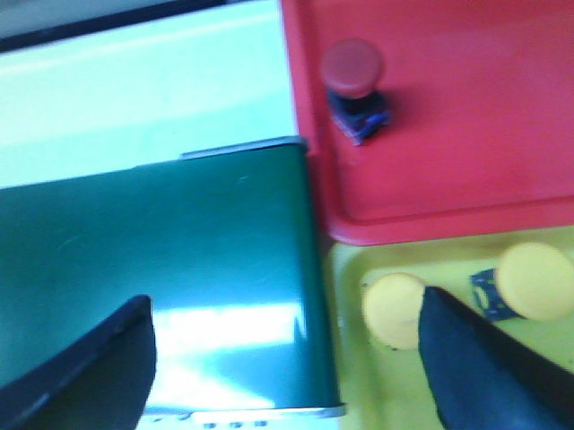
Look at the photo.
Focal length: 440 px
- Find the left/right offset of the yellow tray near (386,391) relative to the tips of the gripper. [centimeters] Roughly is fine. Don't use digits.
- right six centimetres
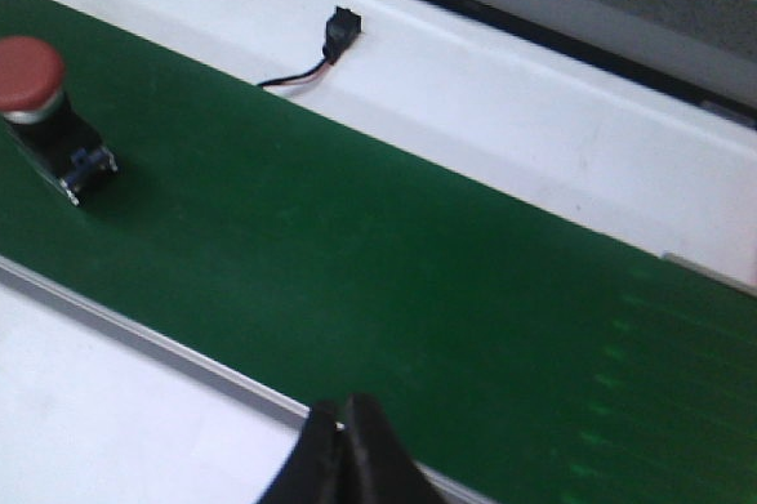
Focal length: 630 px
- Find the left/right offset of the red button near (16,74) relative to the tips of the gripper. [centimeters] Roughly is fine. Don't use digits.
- left fourteen centimetres
